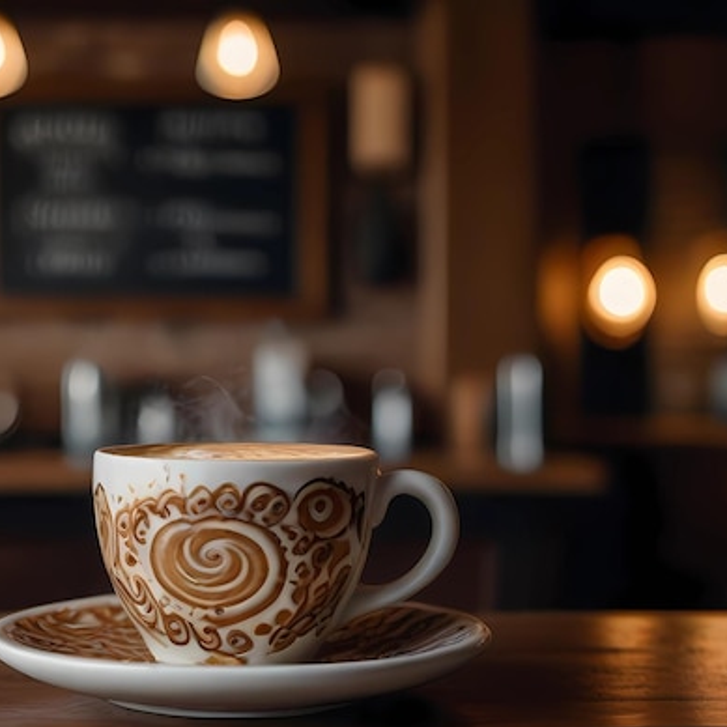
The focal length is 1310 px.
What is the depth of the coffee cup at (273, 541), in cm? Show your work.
Endpoints: (95, 530), (459, 530)
True span ~ 21.6 cm
Span in the image = 459 - 95 = 364 px
Depth = focal length * true span / span in the image = 1310 * 21.6 / 364 = 77.7 cm
